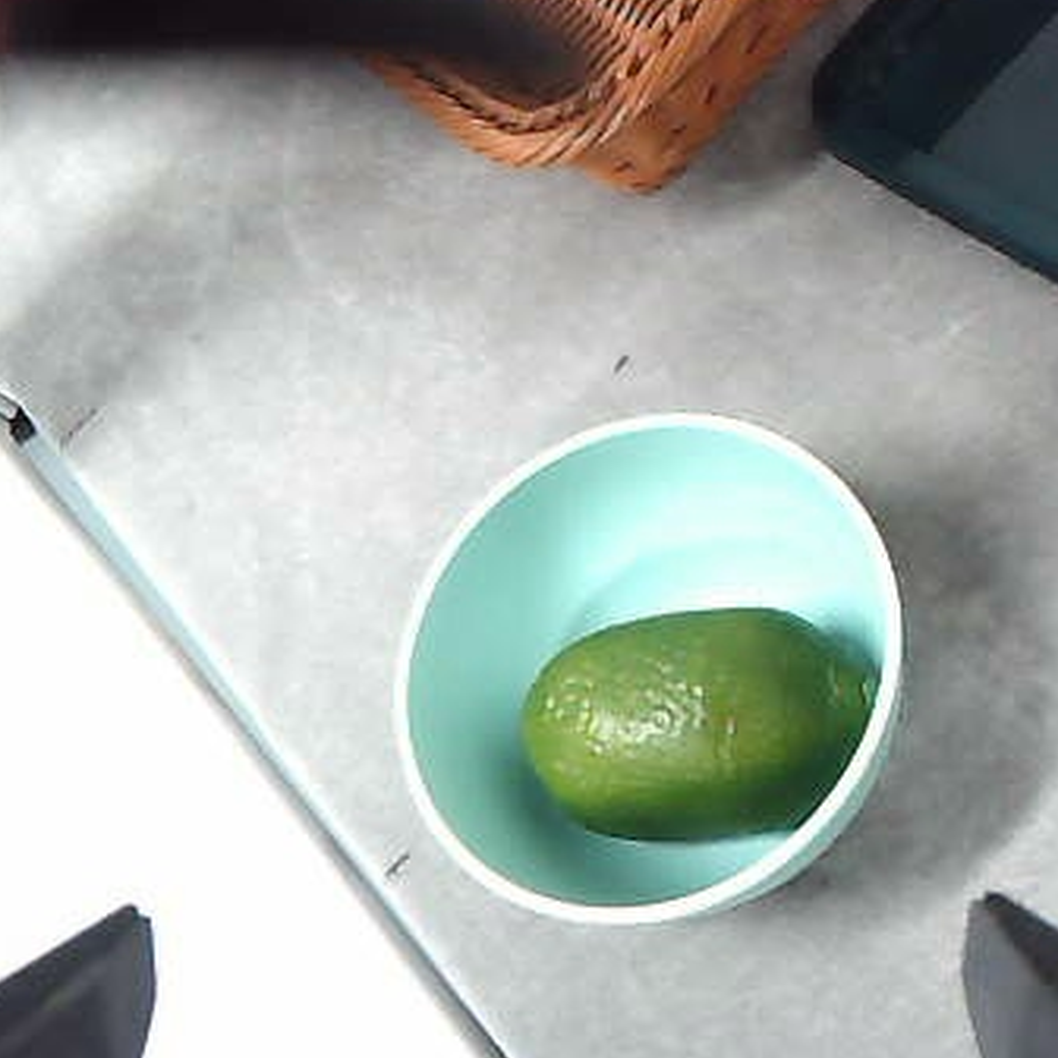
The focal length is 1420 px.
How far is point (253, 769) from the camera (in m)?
0.418
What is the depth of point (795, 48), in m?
0.432
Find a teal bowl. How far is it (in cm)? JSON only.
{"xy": [672, 511], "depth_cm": 36.3}
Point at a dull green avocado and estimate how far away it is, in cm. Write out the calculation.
Position in the image: (678, 725)
Endpoints: (699, 612), (699, 839)
Span in pixels = 839 - 612 = 227 px
True span ≈ 5.1 cm
Depth = focal length * true span / span in pixels = 1420 * 5.1 / 227 = 31.9 cm
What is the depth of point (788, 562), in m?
0.362
